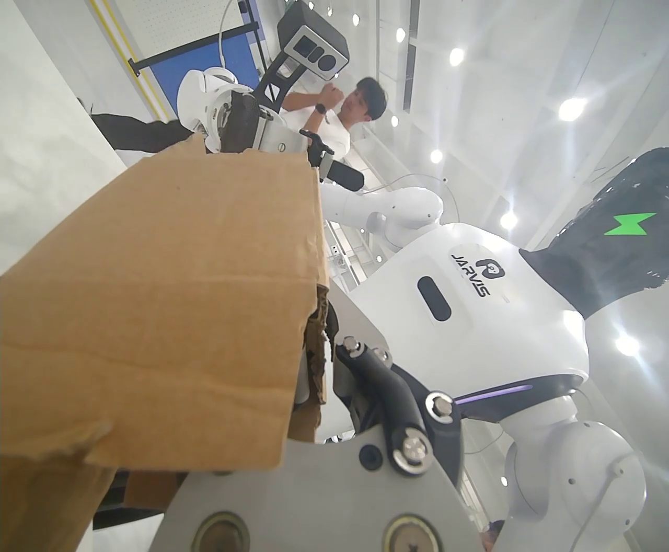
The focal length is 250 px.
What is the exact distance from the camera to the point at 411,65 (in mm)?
4437

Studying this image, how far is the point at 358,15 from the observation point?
464.2 cm

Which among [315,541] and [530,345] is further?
[530,345]

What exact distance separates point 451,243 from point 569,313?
0.17 m

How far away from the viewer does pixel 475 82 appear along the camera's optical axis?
3.74 metres

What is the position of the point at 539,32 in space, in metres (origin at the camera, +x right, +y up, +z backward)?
(2.784, 3.151, -2.748)

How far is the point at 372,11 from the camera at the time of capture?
14.304 ft

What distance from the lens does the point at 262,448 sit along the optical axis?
0.165 feet

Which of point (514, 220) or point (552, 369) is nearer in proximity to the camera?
point (552, 369)

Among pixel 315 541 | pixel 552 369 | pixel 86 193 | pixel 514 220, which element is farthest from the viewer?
pixel 514 220

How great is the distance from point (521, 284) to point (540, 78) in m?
4.70

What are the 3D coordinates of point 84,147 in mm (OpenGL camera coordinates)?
(-404, 227, -398)

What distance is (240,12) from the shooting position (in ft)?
6.74

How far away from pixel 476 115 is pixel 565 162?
1551mm

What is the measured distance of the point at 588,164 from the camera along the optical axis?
3048 millimetres

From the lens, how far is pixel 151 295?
0.06m

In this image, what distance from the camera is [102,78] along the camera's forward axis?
1672 millimetres

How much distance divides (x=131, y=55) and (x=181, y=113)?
2852 mm

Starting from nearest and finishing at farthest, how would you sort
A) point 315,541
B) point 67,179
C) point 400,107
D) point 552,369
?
point 315,541, point 552,369, point 67,179, point 400,107

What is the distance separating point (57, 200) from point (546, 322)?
2.124 feet

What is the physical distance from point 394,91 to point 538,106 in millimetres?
2740

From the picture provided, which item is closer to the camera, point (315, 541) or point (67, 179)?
point (315, 541)

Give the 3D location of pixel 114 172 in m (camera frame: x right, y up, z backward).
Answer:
(-0.401, 0.210, -0.467)
